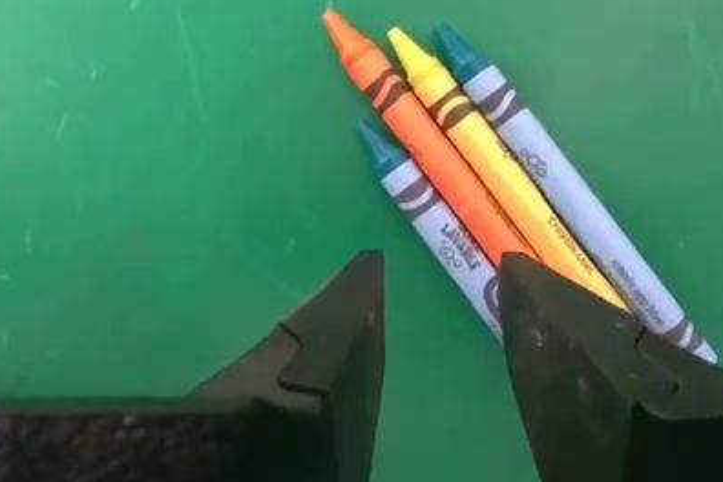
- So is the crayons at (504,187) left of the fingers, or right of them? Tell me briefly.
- Right, as far as I can tell.
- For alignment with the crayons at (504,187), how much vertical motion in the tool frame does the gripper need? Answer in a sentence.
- The crayons at (504,187) are 1.1cm up.
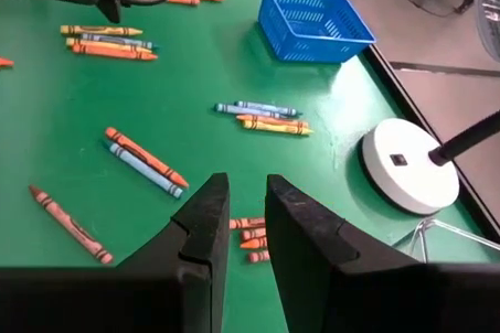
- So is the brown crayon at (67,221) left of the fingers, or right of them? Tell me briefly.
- Left, as far as I can tell.
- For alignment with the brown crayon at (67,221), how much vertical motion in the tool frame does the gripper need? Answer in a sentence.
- The brown crayon at (67,221) is 10.8cm down.
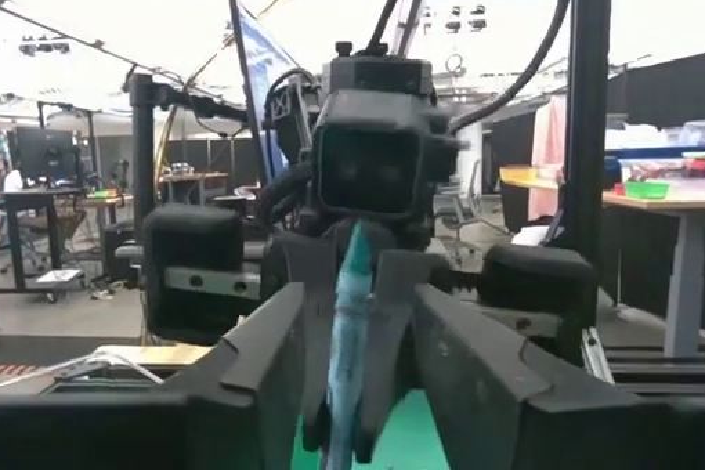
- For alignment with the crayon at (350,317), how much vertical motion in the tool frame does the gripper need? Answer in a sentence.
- The crayon at (350,317) is 0.9cm down.
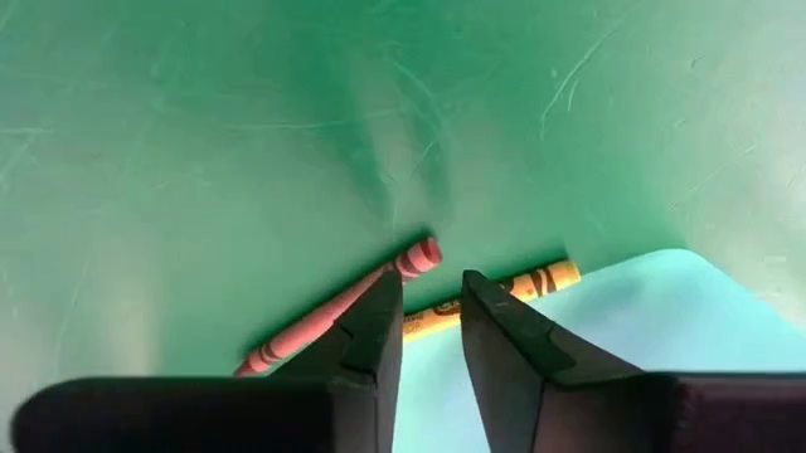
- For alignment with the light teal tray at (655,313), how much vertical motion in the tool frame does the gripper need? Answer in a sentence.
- The light teal tray at (655,313) is 3.2cm down.
